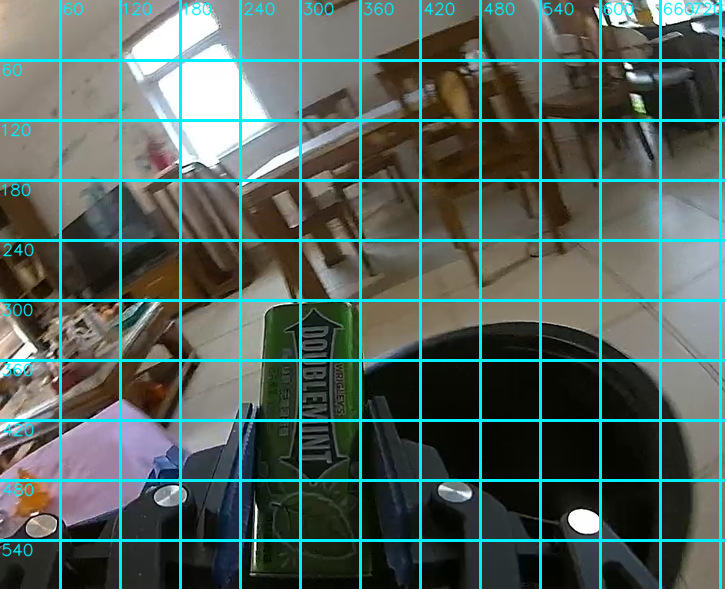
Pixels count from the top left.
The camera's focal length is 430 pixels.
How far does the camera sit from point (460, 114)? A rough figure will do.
The z-distance from the camera to point (460, 114) is 1.41 m.
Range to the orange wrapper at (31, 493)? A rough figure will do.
Judging by eye, the orange wrapper at (31, 493) is 0.33 m from the camera.
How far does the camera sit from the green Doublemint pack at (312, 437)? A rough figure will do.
The camera sees the green Doublemint pack at (312, 437) at a depth of 0.10 m.
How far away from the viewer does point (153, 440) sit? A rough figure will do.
Point (153, 440) sits 0.43 m from the camera.
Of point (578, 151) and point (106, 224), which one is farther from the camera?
Measured from the camera, the farther of point (106, 224) and point (578, 151) is point (106, 224).
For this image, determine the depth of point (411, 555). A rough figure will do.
Point (411, 555) is at a depth of 0.06 m.
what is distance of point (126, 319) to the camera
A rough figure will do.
Looking through the camera, point (126, 319) is about 2.04 m away.
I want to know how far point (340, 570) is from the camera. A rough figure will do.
Point (340, 570) sits 0.08 m from the camera.
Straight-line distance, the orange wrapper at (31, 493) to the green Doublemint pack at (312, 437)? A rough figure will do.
The distance from the orange wrapper at (31, 493) to the green Doublemint pack at (312, 437) is 0.46 m.
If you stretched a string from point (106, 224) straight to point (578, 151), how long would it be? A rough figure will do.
The segment joining point (106, 224) and point (578, 151) has a length of 3.59 m.
